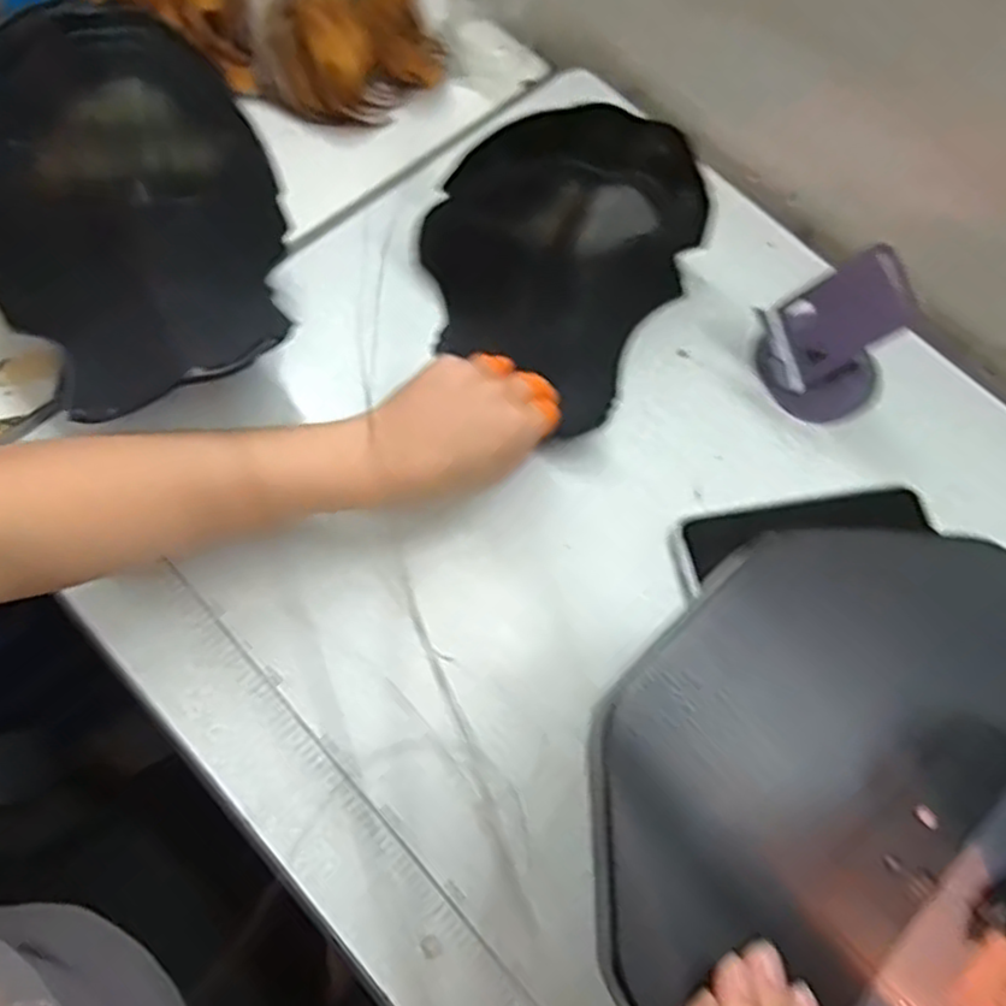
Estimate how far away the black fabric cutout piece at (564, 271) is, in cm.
52.1
